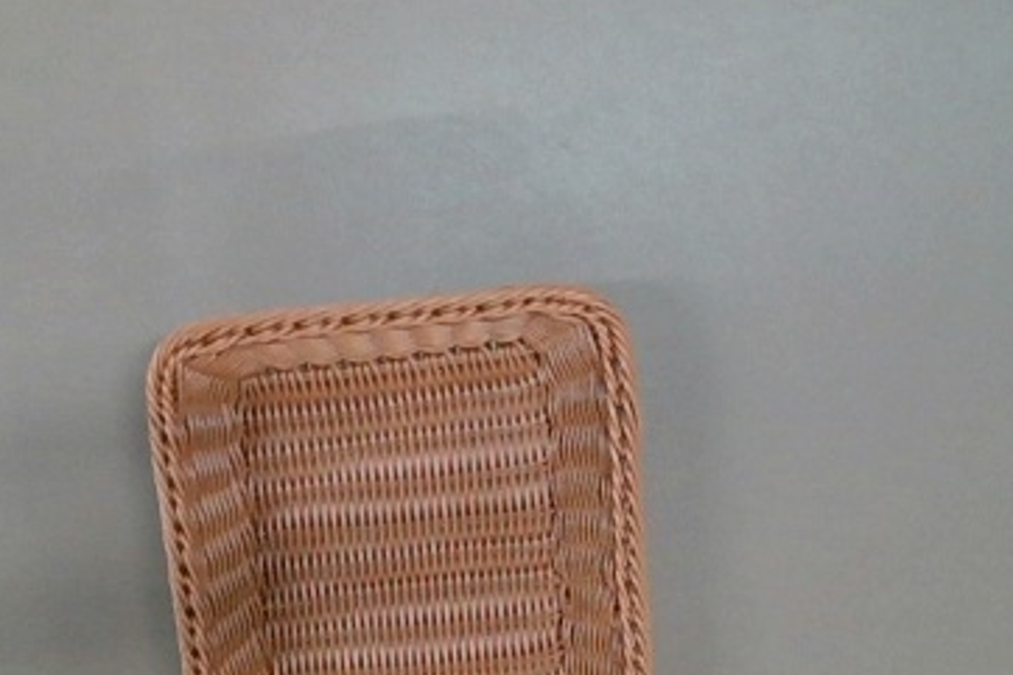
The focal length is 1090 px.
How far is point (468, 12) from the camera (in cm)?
56.1
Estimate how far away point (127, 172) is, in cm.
57.4
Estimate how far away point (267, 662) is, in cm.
61.3
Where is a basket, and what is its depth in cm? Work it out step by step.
Pixel: (398, 483)
Endpoints: (179, 636), (641, 591)
Apparent size = √((641 − 179)² + (636 − 591)²) = 464 px
True size ≈ 23.8 cm
Distance from the camera = focal length × true size / apparent size = 1090 × 23.8 / 464 = 55.9 cm
